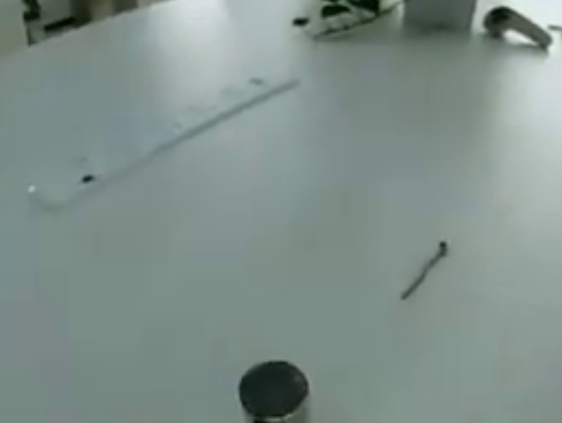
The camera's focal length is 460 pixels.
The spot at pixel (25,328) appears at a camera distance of twenty-two centimetres.
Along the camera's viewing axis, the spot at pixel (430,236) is twenty-seven centimetres out.
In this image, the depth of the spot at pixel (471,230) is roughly twenty-seven centimetres.
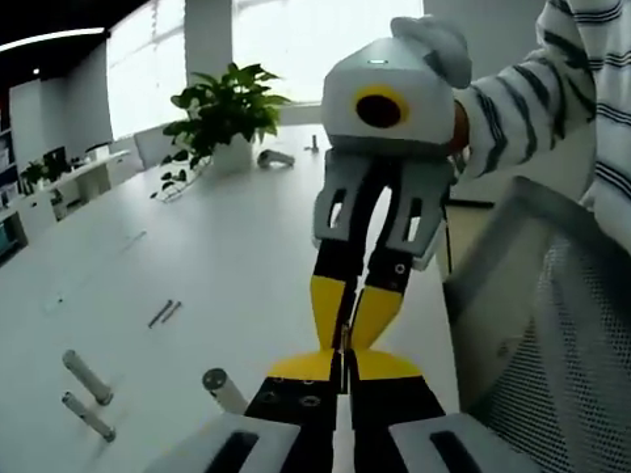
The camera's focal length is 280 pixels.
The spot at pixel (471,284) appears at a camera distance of twenty-eight centimetres.
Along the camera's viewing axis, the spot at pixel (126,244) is forty-eight centimetres out.
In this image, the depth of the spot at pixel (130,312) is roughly thirty-one centimetres.
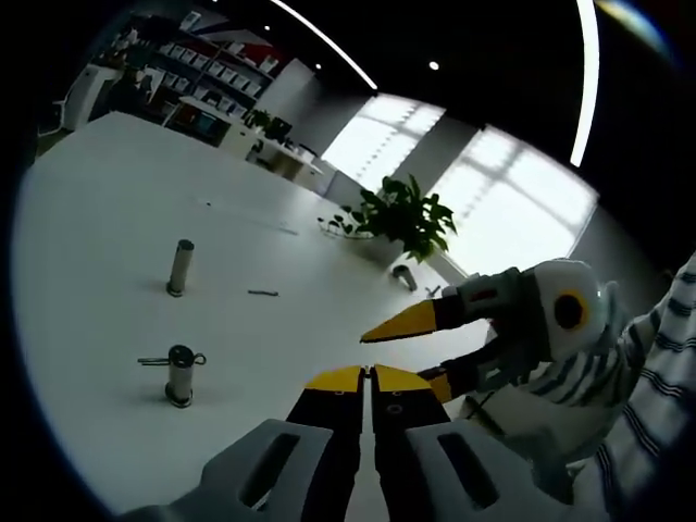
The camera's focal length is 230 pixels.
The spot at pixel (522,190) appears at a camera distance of two hundred one centimetres.
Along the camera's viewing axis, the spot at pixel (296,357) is twenty-six centimetres out.
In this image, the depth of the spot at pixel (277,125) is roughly three hundred two centimetres.
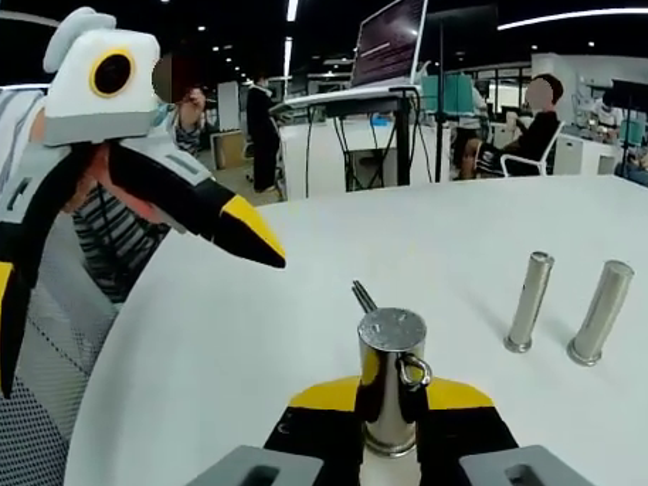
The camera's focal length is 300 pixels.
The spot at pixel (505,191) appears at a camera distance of forty-four centimetres.
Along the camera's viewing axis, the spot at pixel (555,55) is three hundred sixty-eight centimetres out.
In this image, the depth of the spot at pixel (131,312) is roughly twenty-two centimetres.
